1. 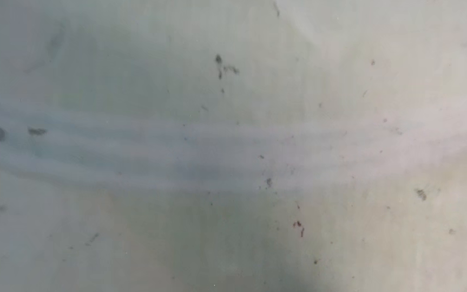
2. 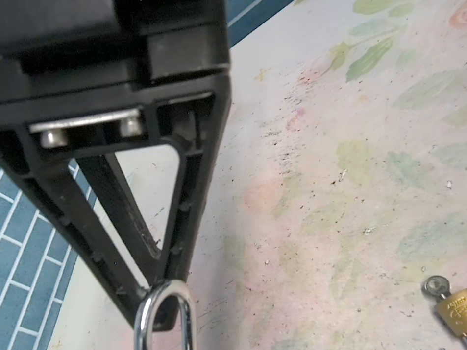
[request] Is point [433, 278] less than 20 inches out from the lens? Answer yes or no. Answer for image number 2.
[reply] yes
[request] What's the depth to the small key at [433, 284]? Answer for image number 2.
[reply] 8.9 inches
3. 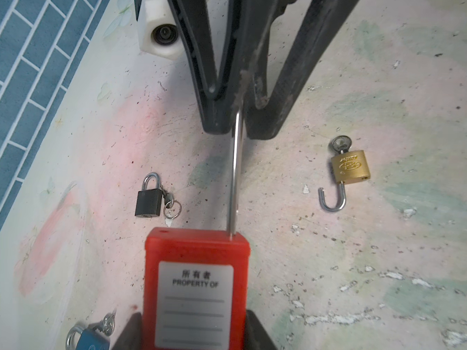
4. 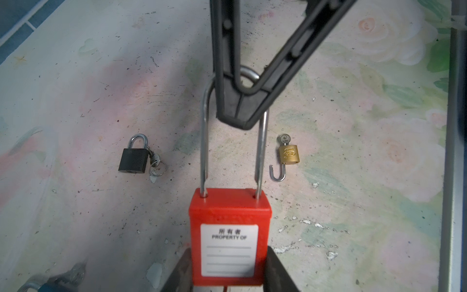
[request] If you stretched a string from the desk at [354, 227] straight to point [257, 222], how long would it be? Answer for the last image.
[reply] 6.1 inches
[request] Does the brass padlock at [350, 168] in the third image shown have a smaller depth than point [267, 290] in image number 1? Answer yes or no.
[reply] no
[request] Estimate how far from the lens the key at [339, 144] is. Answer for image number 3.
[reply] 8.0 inches
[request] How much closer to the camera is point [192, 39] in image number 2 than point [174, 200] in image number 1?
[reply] 1.2 inches
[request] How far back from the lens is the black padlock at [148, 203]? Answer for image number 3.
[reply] 9.7 inches
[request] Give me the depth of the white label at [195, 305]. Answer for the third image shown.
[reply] 3.1 inches
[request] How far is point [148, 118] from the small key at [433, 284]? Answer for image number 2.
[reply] 8.7 inches
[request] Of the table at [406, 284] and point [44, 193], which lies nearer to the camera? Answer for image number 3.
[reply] the table at [406, 284]
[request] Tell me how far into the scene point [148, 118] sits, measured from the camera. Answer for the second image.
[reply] 3.3 inches
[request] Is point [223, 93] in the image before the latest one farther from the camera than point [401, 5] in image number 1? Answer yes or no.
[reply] no
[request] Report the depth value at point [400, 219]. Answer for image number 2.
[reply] 10.5 inches
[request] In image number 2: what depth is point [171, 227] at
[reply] 3.8 inches
